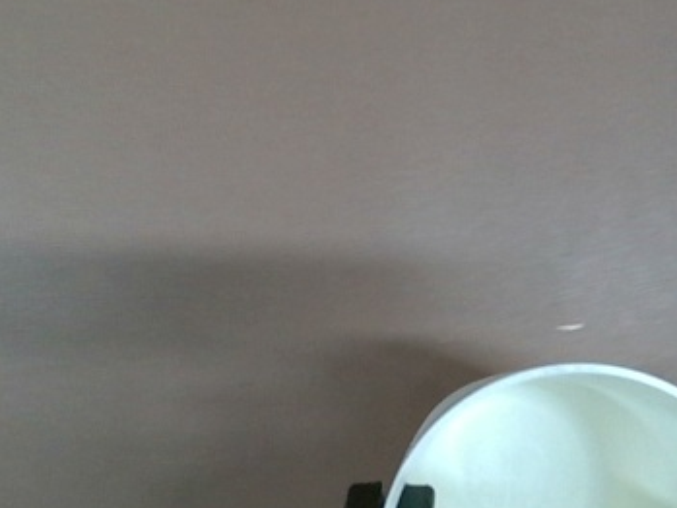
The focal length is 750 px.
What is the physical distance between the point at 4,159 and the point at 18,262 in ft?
0.110

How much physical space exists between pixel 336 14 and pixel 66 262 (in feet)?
0.383

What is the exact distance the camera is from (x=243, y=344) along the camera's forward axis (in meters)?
0.241

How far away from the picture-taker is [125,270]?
0.811 feet

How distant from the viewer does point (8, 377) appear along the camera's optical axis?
25.0 cm

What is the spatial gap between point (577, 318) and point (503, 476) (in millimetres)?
55

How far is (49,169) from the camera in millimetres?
253

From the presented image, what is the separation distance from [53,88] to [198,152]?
0.052m

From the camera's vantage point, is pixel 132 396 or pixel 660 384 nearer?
pixel 660 384

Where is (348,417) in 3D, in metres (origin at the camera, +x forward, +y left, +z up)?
(0.235, -0.004, -0.051)

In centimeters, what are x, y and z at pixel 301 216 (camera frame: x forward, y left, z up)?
(24.1, 1.1, 1.2)

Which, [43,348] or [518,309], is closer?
[518,309]

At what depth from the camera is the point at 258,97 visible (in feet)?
0.803

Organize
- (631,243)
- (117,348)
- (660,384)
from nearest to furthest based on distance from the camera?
1. (660,384)
2. (631,243)
3. (117,348)

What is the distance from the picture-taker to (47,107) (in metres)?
0.254

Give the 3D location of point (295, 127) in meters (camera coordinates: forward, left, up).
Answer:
(0.243, 0.013, 0.040)

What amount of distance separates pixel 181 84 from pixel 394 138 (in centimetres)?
7.1

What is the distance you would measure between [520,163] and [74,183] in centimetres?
14.2

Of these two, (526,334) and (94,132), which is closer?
(526,334)

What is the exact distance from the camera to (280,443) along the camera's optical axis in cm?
23.7

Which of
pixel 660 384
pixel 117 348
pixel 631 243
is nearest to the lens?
pixel 660 384

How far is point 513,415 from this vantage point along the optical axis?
205 millimetres

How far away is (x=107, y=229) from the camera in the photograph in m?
0.249
